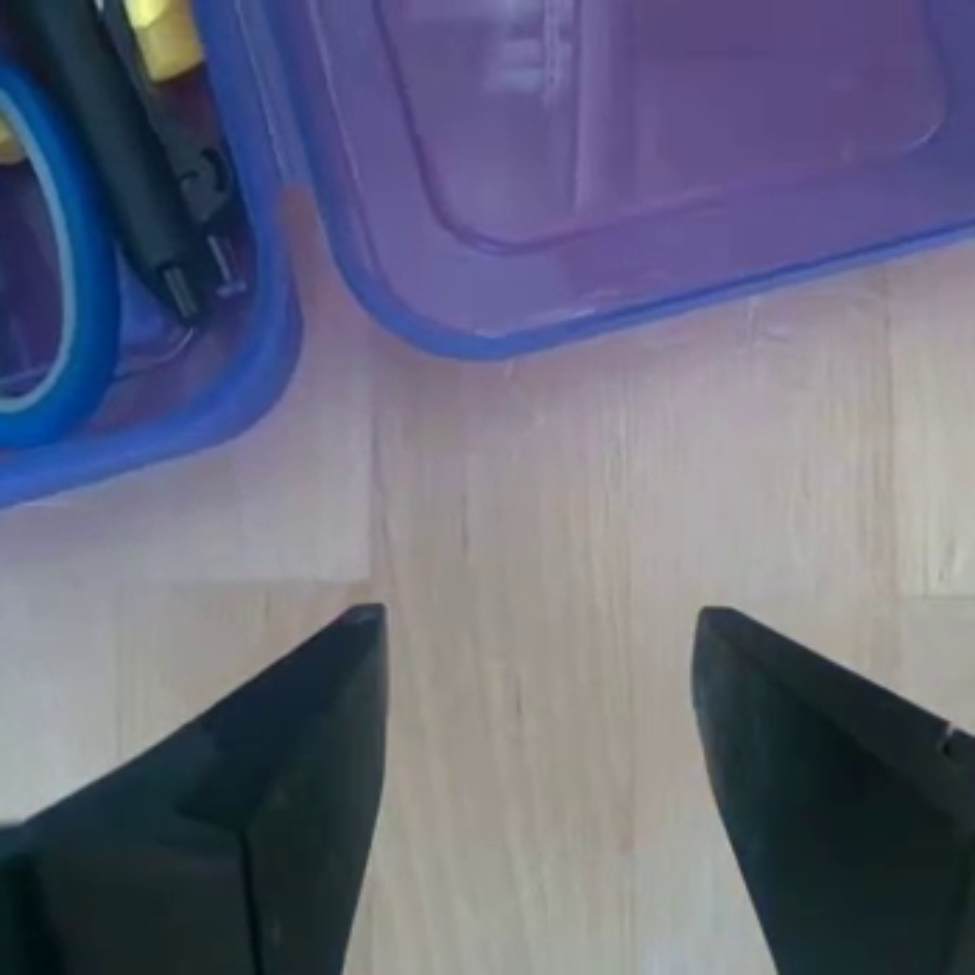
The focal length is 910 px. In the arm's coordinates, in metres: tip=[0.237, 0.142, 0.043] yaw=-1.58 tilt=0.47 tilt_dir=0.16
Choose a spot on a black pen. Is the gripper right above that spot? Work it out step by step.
Black pen: at (127, 169)
Where the gripper would land: (543, 637)
Offset right in the picture ≈ -0.069 m
Offset up in the picture ≈ 0.077 m
Picture right, in the arm's axes = (cos(yaw), sin(yaw)) = (cos(-1.58), sin(-1.58)) = (-0.009, -1.000)
Picture up, in the arm's axes = (-sin(yaw), cos(yaw)) = (1.000, -0.009)
Move = offset right · picture right + offset up · picture up = -0.069 · (-0.009, -1.000) + 0.077 · (1.000, -0.009) = (0.078, 0.068) m
Goal = tip + move = (0.237, 0.142) + (0.078, 0.068) = (0.315, 0.210) m
Length of the move = √(0.078² + 0.068²) = 0.103 m
Lined up (within 0.02 m)? 0.103 ≥ 0.02, so no
